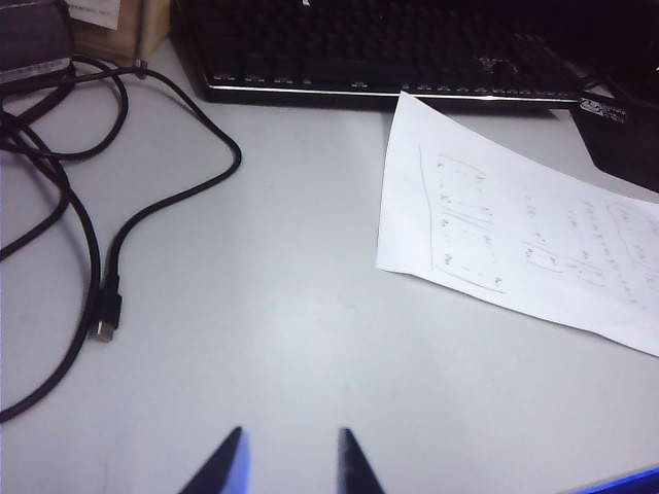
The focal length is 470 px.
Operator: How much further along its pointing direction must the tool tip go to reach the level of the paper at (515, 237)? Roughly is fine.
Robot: 26 centimetres
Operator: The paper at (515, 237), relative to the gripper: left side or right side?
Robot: right
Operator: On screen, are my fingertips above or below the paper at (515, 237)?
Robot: below
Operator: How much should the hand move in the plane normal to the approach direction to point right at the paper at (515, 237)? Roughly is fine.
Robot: right: 14 centimetres and down: 9 centimetres
